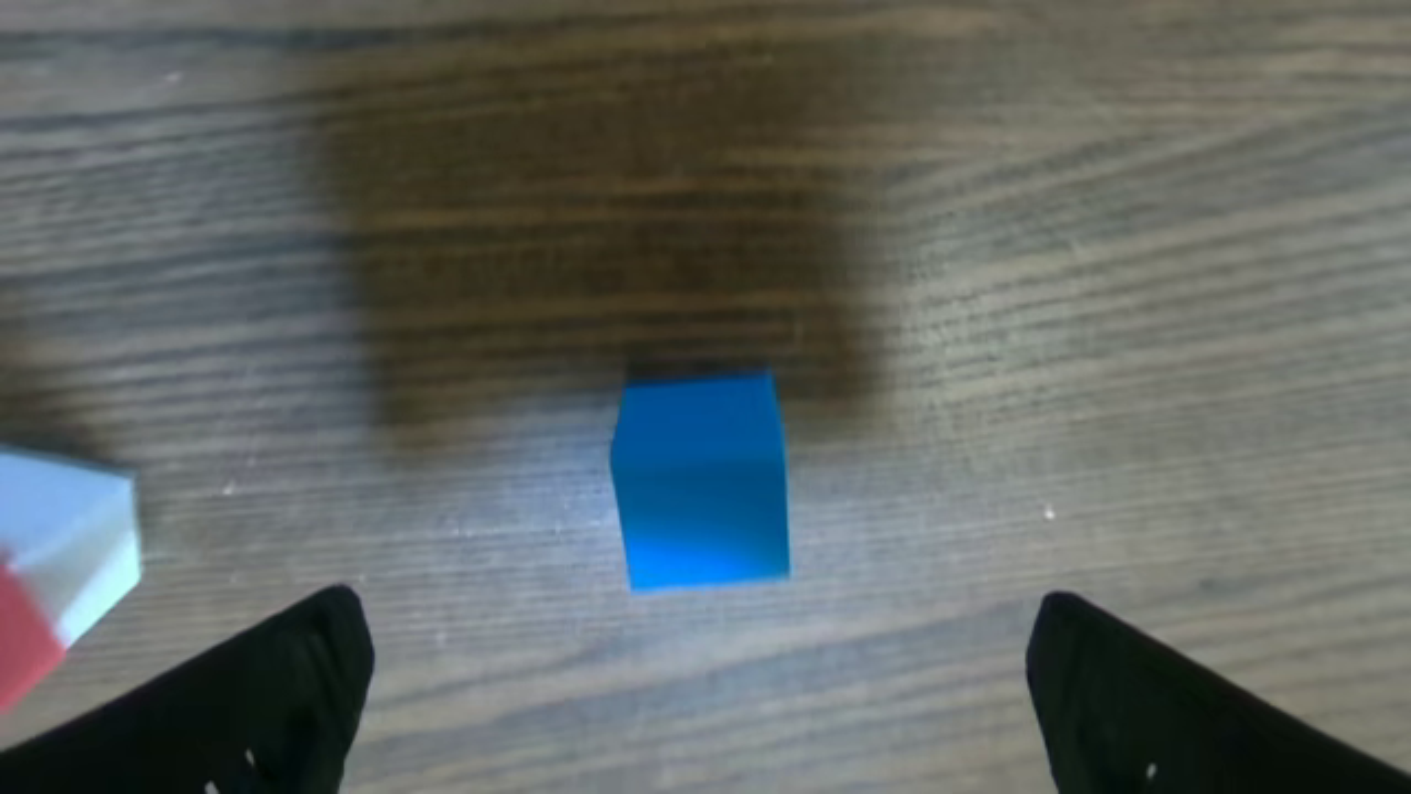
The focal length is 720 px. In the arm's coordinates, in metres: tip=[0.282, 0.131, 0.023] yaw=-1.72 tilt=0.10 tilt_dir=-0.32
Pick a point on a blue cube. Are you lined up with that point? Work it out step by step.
Blue cube: pixel (697, 444)
Spot straight below the gripper: (704, 563)
Offset right in the image ≈ -0.001 m
Offset up in the image ≈ 0.020 m
Image right, in the arm's axes = (cos(yaw), sin(yaw)) = (cos(-1.72), sin(-1.72)) = (-0.149, -0.989)
Image up, in the arm's axes = (-sin(yaw), cos(yaw)) = (0.989, -0.149)
Move = offset right × image right + offset up × image up = -0.001 × (-0.149, -0.989) + 0.020 × (0.989, -0.149) = (0.020, -0.002) m
Target = tip + move = (0.282, 0.131) + (0.020, -0.002) = (0.302, 0.129) m
Distance to move = √(0.020² + (-0.002)²) = 0.02010 m
Lined up (within 0.02 m)? 0.02010 ≥ 0.02, so no
